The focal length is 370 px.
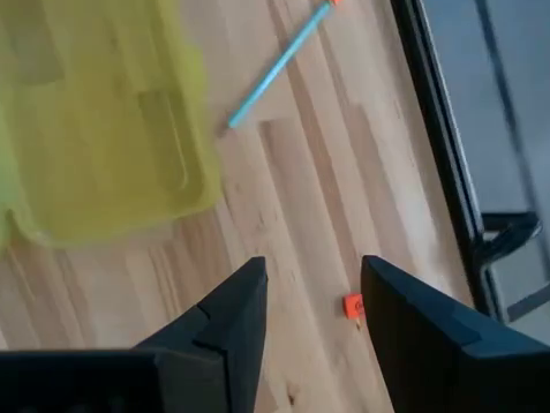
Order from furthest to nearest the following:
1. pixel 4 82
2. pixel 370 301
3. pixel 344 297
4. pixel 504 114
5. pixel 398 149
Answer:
1. pixel 504 114
2. pixel 398 149
3. pixel 344 297
4. pixel 4 82
5. pixel 370 301

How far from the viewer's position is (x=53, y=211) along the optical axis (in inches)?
10.69

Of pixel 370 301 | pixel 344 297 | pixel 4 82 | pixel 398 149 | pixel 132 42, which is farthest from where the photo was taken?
pixel 398 149

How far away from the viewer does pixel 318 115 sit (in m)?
0.356

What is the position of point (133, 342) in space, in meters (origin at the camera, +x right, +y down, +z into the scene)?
(-0.108, 0.103, 0.285)

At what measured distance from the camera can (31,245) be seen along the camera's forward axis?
26.6cm

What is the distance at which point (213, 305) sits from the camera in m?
0.074

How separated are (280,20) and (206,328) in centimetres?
34.3

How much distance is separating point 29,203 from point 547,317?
21.80 inches

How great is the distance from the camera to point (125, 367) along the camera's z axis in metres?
0.035

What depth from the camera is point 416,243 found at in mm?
388

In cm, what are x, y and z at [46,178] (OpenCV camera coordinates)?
(-16.5, -2.0, 27.1)

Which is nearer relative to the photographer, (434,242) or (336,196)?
(336,196)

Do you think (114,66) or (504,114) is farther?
(504,114)

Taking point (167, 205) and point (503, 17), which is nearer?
point (167, 205)

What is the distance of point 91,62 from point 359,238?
274mm

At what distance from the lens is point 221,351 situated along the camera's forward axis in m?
0.058

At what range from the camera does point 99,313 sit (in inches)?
10.96

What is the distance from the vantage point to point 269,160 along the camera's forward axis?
334 mm

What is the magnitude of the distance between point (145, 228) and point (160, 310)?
65 mm

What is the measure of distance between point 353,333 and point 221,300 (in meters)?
0.309

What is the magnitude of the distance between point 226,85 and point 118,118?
0.093m

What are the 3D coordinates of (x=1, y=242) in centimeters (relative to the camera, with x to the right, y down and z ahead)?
(-18.8, 2.5, 25.9)
